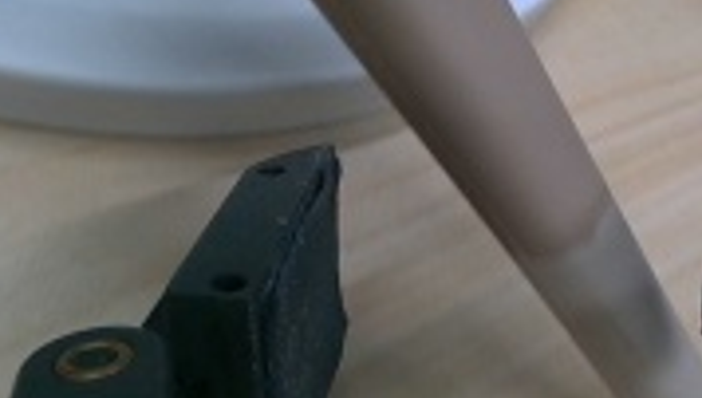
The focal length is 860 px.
<question>So how far away from us is point column 427, row 360 in this picture? Reply in plain English.</question>
<answer>The distance between the lens and point column 427, row 360 is 12.5 centimetres.</answer>
<question>For this photo, is point column 569, row 92 or point column 479, row 143 closer to the camera? Reply in plain English.</question>
<answer>Point column 569, row 92 and point column 479, row 143 differ in depth, and the closer of them is point column 479, row 143.</answer>
<question>Work out how far point column 254, row 309 is from the camera's viewpoint. Reply in plain English.</question>
<answer>From where the picture was taken, point column 254, row 309 is about 7.1 centimetres away.</answer>
<question>Depth ordering question: point column 305, row 13 in front of point column 597, row 258 relative to the camera? (Y/N)</question>
<answer>N</answer>
<question>Estimate the distance from the camera to point column 479, row 285. Reply in plain English.</question>
<answer>Looking through the camera, point column 479, row 285 is about 13.3 centimetres away.</answer>
